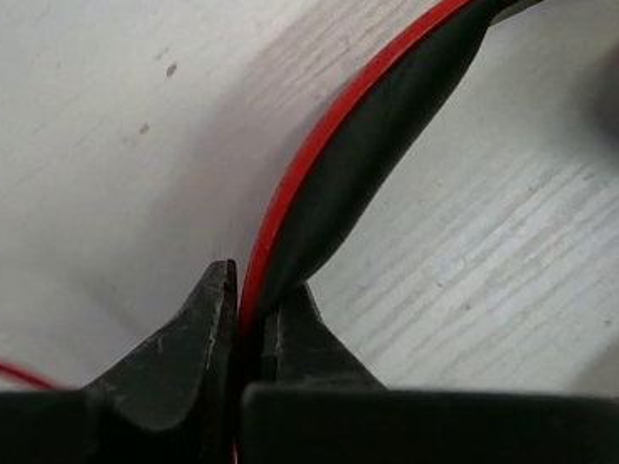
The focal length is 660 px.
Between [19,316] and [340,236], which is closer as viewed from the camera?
[340,236]

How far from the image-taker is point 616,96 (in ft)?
0.51

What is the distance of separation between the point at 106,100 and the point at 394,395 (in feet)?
0.42

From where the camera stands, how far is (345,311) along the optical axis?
156mm

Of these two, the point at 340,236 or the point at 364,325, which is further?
the point at 364,325

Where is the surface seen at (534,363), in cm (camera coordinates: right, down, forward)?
(5.4, 3.2, 16.3)

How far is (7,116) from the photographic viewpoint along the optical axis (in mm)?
143

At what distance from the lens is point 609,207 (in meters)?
0.16

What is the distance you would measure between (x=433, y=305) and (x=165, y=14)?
91 millimetres

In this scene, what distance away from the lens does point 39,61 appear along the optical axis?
0.14 meters

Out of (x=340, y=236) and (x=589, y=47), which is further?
(x=589, y=47)

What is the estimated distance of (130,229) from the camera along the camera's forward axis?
149 mm

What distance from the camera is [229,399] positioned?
104mm

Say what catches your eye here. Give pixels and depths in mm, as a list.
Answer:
- red-and-black headband (407, 93): 117 mm

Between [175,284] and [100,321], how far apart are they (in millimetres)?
19

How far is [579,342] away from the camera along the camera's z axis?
0.16 metres

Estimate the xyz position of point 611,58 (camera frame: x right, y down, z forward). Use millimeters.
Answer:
(71, -41, 155)

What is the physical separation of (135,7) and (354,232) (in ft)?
0.23
